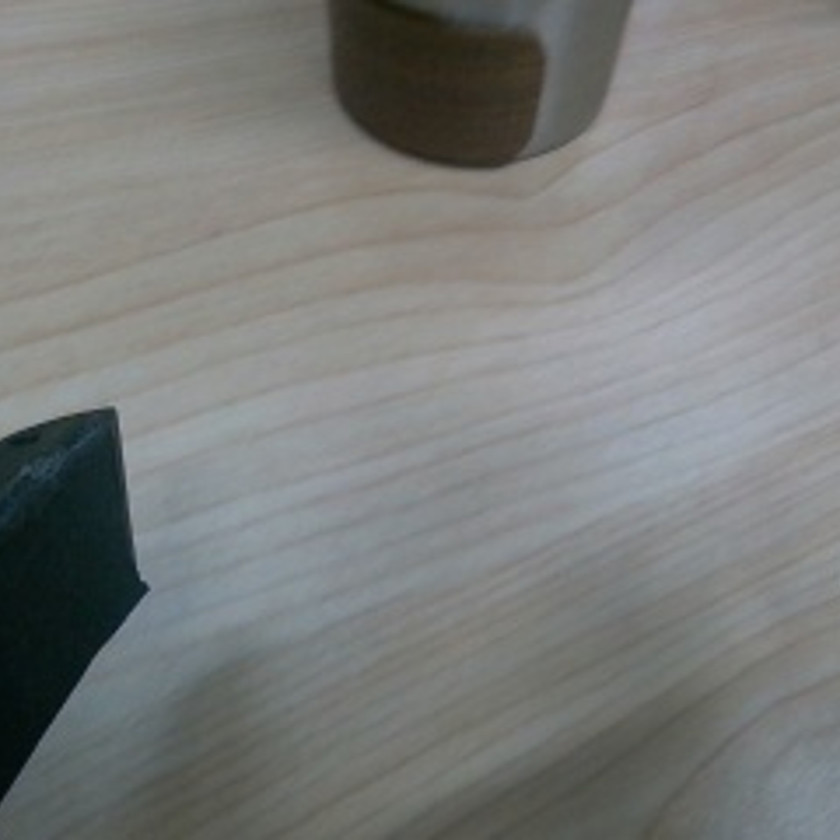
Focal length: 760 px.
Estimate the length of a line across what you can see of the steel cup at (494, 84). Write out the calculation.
Real span ≈ 6.1 cm
Opposite edges: (334, 84), (607, 84)
Span in the image = 607 − 334 = 273 px
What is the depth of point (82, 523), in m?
0.076
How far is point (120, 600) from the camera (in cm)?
8.3
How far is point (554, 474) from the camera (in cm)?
13.1
